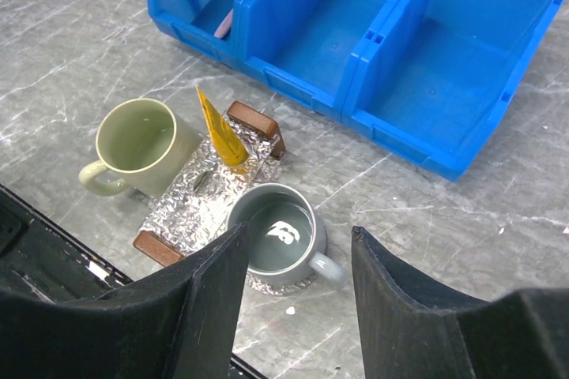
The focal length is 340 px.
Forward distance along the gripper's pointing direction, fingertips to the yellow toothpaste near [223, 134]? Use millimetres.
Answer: 164 millimetres
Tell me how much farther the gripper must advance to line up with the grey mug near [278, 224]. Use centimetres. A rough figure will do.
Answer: 15 centimetres
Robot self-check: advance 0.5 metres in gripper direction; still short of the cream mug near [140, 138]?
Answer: no
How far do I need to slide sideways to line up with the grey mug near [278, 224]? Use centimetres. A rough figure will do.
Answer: 3 centimetres to the left
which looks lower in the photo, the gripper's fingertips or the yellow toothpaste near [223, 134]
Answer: the gripper's fingertips
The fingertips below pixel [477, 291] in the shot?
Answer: no
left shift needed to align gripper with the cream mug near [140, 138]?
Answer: yes
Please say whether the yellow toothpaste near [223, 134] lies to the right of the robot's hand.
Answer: no
